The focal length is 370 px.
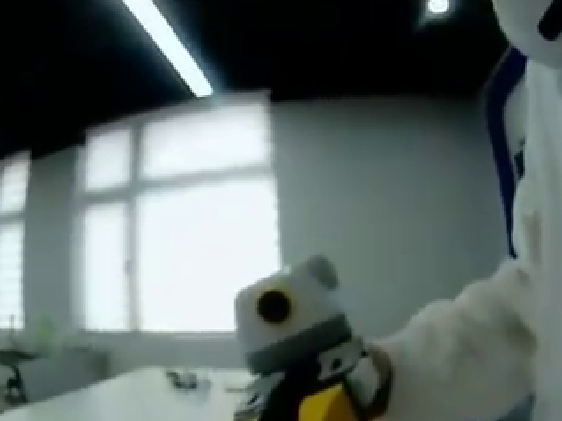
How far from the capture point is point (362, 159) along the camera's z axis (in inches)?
100.59

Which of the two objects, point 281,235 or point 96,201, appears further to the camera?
point 96,201

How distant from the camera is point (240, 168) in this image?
8.816 ft

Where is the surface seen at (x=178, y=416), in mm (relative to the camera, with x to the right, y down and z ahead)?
(-341, 675, 1069)

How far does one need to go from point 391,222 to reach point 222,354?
1.473 meters

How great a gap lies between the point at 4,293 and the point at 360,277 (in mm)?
3153

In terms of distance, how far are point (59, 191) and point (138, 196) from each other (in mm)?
852

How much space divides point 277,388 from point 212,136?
2.707 metres

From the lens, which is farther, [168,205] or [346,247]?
[168,205]

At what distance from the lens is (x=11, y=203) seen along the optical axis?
9.628 ft

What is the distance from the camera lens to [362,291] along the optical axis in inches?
93.07

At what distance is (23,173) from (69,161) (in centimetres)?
59.9

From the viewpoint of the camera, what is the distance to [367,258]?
94.75 inches

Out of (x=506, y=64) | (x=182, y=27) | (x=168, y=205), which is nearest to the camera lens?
(x=506, y=64)

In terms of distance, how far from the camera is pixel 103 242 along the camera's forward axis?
2.721 metres

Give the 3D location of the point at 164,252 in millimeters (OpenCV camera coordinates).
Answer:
(-852, 294, 2636)

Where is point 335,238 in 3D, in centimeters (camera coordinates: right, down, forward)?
(36.3, 18.2, 246.4)

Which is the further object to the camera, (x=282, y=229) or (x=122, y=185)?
(x=122, y=185)

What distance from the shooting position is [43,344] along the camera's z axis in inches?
100.62

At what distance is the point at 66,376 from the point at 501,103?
2951 millimetres

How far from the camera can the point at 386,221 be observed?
244.1cm

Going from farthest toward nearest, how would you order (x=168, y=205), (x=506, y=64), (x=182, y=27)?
(x=168, y=205) > (x=182, y=27) > (x=506, y=64)

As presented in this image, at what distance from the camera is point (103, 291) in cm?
263.7
